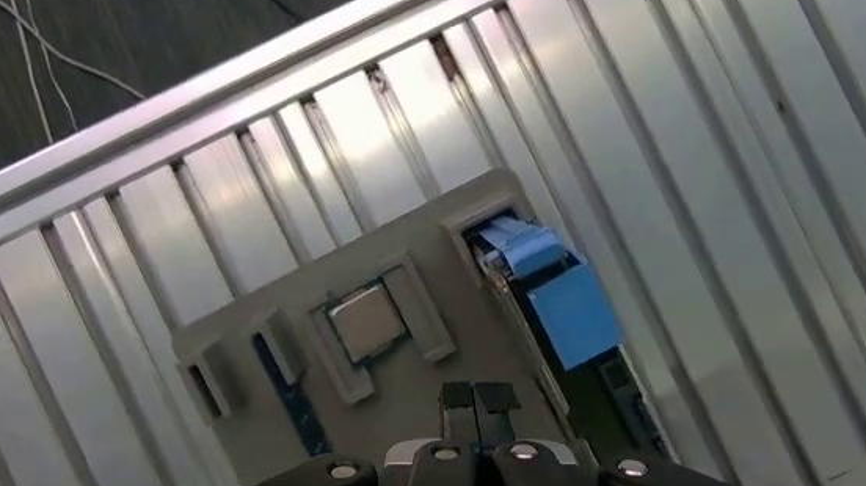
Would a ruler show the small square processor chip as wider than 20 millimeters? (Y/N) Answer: Y
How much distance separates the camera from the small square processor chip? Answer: Around 325 millimeters
